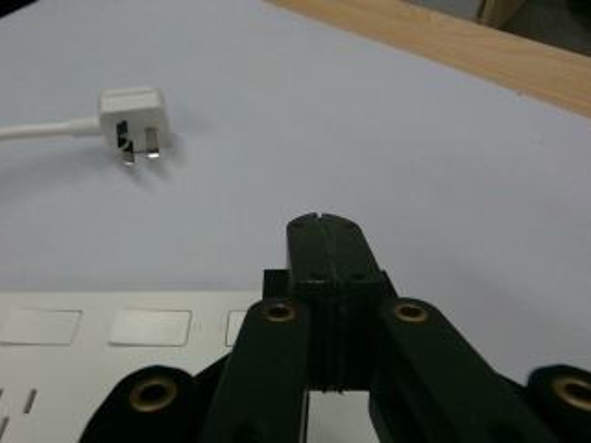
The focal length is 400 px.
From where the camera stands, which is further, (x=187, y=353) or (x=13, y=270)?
(x=13, y=270)

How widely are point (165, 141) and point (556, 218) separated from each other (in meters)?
0.211

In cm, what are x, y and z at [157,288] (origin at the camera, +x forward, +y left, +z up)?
(18.3, 6.4, -3.1)

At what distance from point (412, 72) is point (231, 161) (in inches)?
5.33

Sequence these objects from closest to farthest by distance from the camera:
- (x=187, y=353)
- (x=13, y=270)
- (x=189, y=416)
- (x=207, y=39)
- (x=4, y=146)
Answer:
(x=189, y=416), (x=187, y=353), (x=13, y=270), (x=4, y=146), (x=207, y=39)

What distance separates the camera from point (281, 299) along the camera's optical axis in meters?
0.076

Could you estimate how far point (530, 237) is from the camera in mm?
189

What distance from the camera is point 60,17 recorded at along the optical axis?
0.345 metres

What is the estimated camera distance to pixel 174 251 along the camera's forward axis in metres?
0.195

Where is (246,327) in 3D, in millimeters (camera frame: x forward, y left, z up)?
(68, 8, -18)

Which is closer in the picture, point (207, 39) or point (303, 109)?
point (303, 109)

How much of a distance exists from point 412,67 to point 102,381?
0.253 meters

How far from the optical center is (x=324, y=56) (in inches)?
11.18

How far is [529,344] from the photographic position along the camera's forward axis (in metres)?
0.160

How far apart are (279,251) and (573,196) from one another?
0.147 m

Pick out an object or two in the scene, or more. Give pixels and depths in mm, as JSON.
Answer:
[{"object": "plug", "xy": [132, 115], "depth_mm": 212}, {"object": "strip", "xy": [32, 360], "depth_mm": 142}]

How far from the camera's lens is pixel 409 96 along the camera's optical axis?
0.828 ft

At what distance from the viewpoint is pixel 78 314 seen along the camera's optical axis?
0.496 ft
